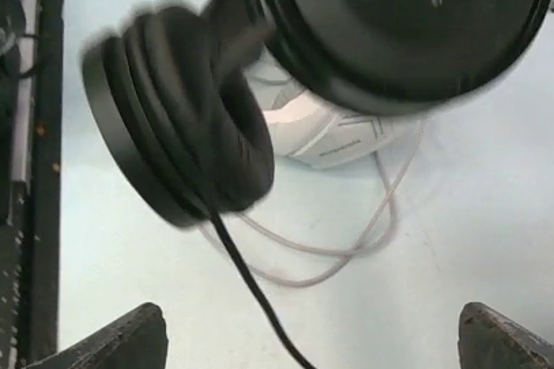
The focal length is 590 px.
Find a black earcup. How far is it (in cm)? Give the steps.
Location: (181, 121)
Edges: (129, 25), (229, 211)
Apparent size = √((229 − 129)² + (211 − 25)²) = 211 px
Physical size ≈ 5.8 cm
Distance from the camera = focal length × physical size / apparent size = 590 × 5.8 / 211 = 16.2 cm
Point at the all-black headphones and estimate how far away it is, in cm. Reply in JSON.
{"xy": [394, 7], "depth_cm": 11.8}
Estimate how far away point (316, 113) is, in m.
0.477
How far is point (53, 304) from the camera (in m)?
0.422
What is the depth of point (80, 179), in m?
0.483
